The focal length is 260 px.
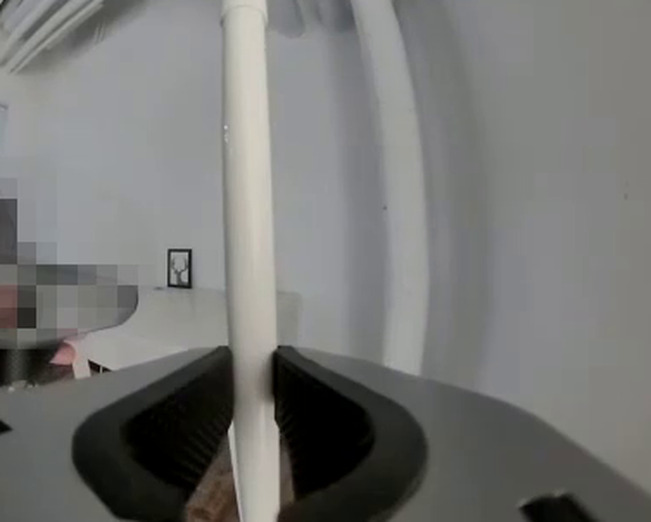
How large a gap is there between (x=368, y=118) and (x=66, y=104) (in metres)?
2.298

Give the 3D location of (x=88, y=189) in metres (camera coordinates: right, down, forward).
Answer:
(-1.544, -0.441, 1.226)

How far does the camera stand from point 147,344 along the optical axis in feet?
1.956

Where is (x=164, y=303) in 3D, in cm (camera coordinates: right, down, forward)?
(-62.6, 18.8, 91.3)

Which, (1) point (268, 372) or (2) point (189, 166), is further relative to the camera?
(2) point (189, 166)

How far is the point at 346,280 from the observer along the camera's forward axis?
1083mm

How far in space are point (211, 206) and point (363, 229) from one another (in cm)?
69.4

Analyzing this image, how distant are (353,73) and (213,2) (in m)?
0.992

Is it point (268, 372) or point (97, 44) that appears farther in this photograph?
point (97, 44)

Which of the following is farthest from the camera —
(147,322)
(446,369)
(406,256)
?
(446,369)

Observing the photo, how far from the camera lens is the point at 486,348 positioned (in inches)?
23.86

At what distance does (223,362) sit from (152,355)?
69.9cm

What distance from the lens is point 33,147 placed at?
4.208ft

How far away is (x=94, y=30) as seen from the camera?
106.4 cm

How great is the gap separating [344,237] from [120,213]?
1.294m

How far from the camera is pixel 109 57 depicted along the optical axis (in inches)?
42.67

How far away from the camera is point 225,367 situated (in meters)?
0.099

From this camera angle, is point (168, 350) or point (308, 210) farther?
point (308, 210)

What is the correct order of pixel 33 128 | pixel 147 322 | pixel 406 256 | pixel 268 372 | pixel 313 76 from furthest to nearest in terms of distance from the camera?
1. pixel 33 128
2. pixel 313 76
3. pixel 147 322
4. pixel 406 256
5. pixel 268 372

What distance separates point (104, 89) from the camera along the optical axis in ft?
3.668

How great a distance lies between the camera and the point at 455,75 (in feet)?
1.923

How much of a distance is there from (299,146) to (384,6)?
2.112 ft

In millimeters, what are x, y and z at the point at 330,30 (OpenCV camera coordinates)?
(84, -1039, 945)
